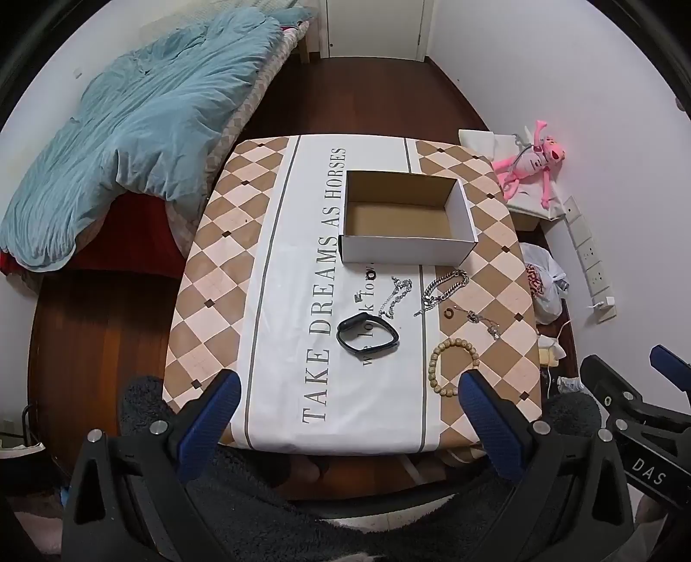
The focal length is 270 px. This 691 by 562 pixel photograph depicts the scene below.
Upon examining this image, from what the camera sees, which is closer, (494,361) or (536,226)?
(494,361)

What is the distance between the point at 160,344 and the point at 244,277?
685 mm

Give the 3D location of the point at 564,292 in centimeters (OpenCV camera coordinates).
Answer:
(72.2, -0.3, 66.1)

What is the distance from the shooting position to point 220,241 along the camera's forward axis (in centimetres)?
39.5

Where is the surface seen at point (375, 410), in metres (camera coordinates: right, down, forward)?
(0.035, 0.144, 0.304)

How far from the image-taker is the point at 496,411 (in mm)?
75

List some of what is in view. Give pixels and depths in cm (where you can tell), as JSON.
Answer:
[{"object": "open cardboard box", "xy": [406, 216], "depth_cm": 40.7}, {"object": "dark ring", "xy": [372, 273]}, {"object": "small desk", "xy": [302, 389], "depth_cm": 31.3}, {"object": "black wristband", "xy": [367, 340], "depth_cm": 33.7}]

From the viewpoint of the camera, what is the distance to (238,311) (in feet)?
1.151

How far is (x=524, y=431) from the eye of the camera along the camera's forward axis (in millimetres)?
62

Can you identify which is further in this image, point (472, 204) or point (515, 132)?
point (515, 132)

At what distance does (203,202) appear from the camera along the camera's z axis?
466 mm

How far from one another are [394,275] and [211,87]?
0.619 metres

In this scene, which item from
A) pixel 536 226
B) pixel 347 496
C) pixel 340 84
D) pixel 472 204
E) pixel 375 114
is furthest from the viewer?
pixel 340 84

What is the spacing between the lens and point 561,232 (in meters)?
0.725

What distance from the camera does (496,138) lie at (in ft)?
2.750

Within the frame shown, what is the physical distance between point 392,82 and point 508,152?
1150mm

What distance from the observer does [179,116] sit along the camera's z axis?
35.9cm

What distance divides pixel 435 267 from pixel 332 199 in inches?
7.92
